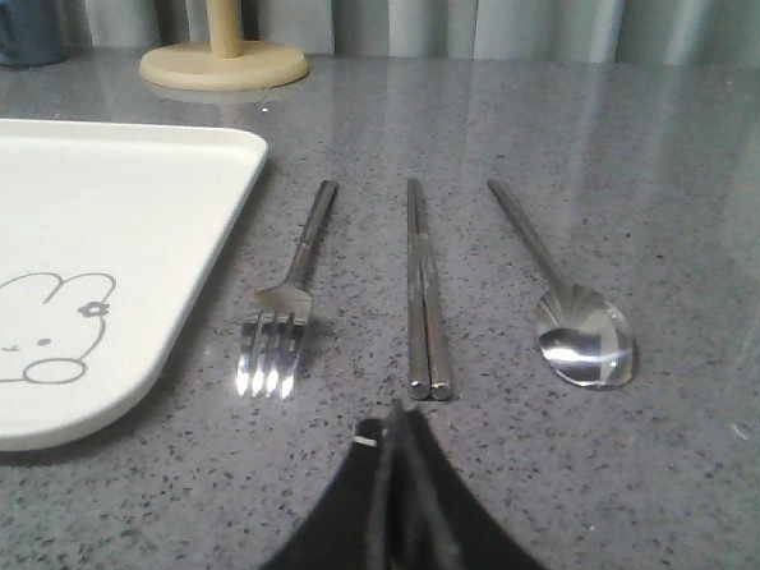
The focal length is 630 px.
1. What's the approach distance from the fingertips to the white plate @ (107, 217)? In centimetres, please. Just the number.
21.0
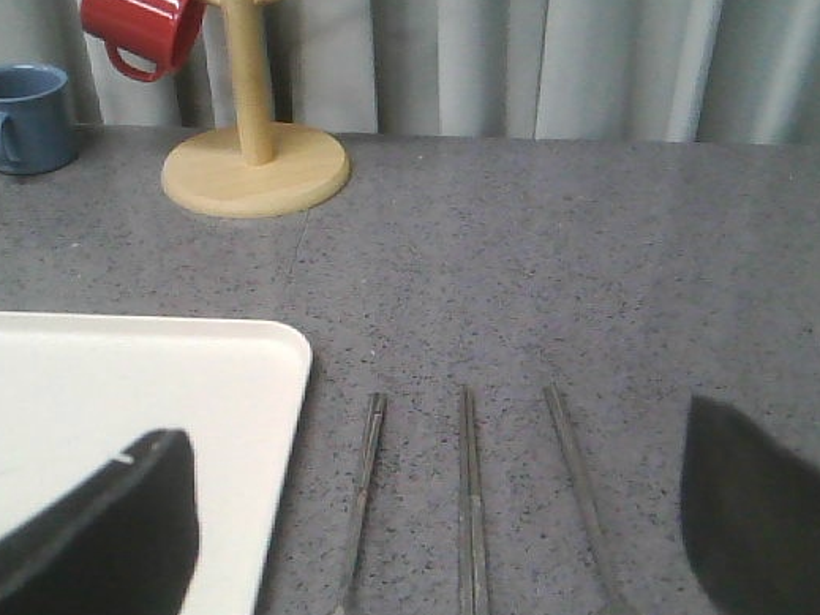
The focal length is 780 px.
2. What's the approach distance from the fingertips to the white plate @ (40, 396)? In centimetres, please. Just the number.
27.0
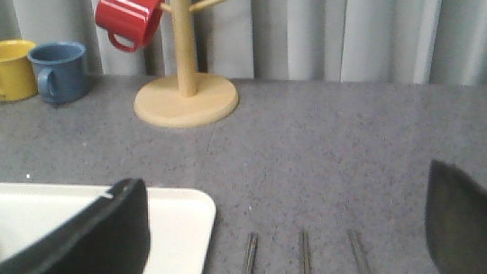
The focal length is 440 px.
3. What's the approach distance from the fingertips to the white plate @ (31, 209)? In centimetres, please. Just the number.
27.8
